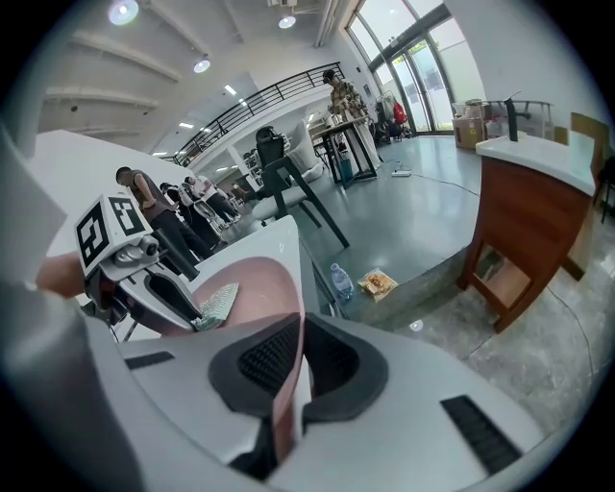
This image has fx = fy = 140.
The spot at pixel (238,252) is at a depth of 35.4 cm.
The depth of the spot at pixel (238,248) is 36.8 cm.
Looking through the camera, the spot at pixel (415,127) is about 282.7 cm away.
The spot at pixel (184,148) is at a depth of 392.5 cm.
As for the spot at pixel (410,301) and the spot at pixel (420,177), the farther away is the spot at pixel (420,177).
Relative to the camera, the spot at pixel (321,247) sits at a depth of 104.0 cm.
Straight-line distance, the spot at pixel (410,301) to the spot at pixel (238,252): 66.5 cm.
